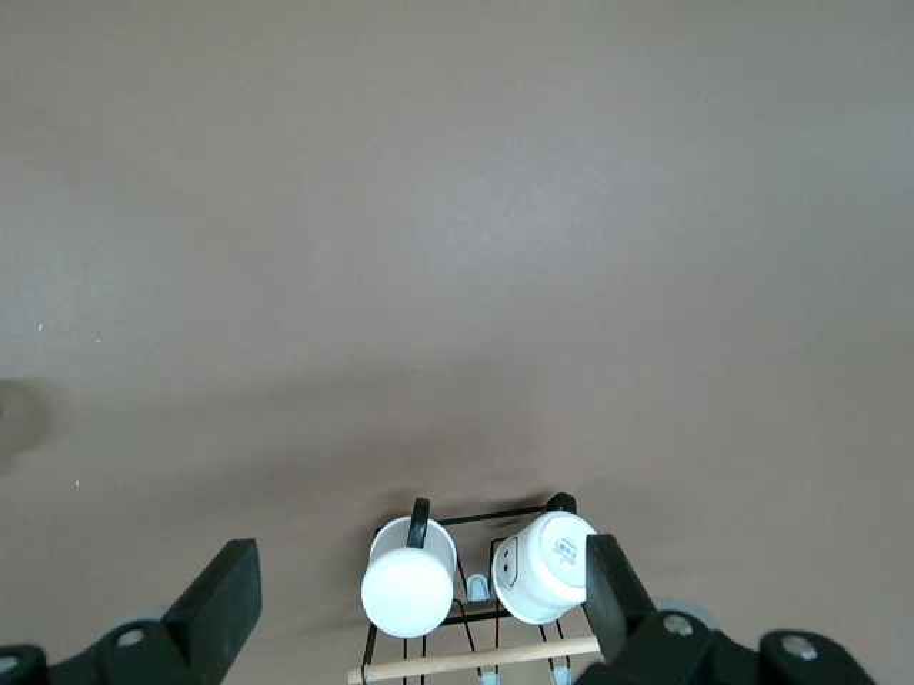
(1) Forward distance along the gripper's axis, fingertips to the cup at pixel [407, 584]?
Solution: 0.334 m
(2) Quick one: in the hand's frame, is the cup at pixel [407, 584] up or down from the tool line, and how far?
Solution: Down: 0.206 m
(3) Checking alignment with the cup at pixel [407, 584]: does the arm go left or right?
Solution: Left
